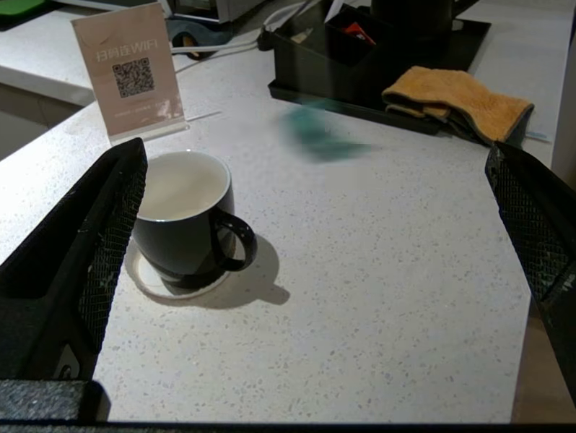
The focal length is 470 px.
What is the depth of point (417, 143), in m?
0.561
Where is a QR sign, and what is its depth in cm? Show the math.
Position in the image: (132, 72)
Edge pixels: (115, 82), (151, 73)
Size in the image = √((151 - 115)² + (82 - 73)²) = 37 px
Real size ≈ 4.3 cm
Depth = focal length × real size / size in the image = 470 × 4.3 / 37 = 54.6 cm
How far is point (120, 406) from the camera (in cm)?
33.2
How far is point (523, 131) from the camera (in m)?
0.562
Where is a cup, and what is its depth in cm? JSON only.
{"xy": [187, 225], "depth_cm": 35.4}
